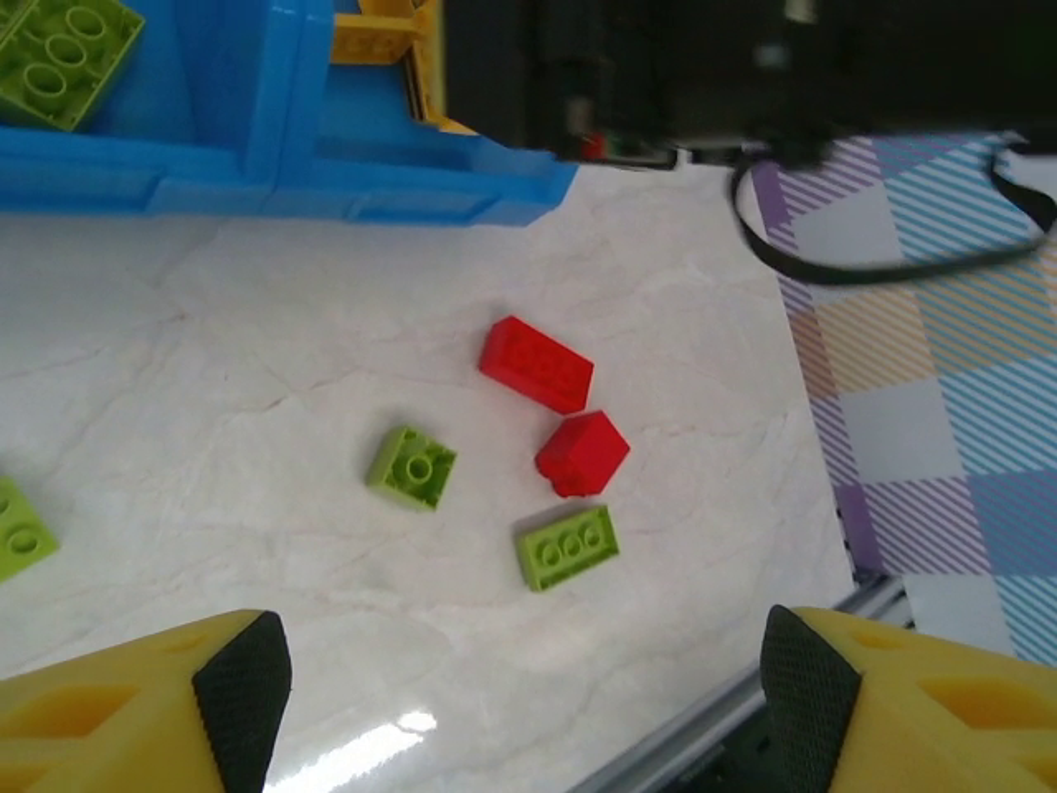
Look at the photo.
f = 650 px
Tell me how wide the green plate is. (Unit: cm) Around 3.6 cm.
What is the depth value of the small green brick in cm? Around 31.8 cm.
